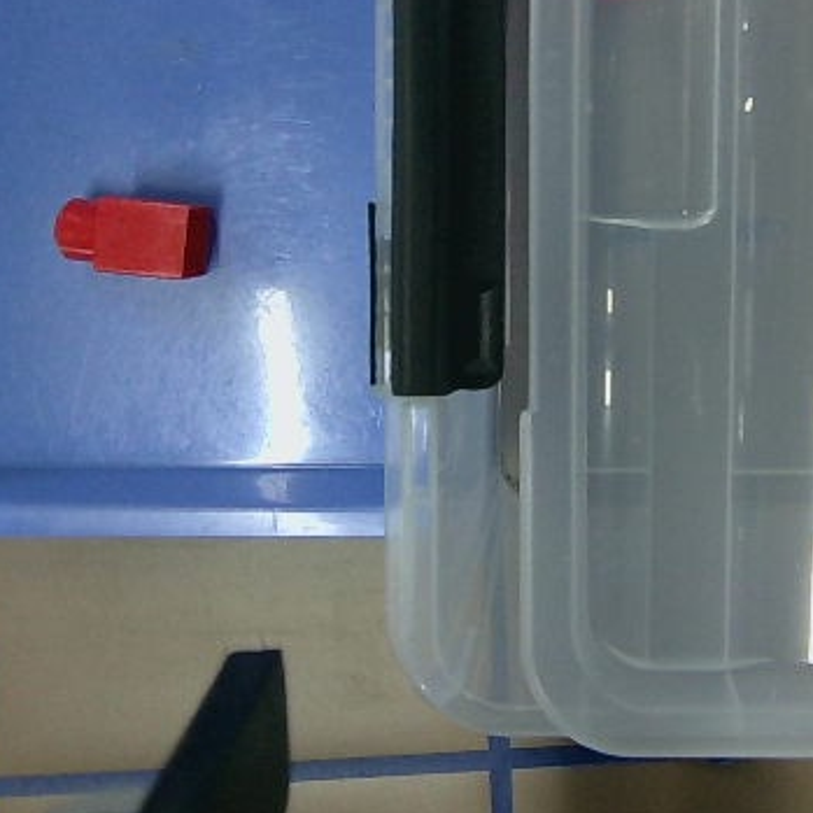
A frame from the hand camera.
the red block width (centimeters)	3.3
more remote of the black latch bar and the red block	red block
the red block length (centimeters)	6.4
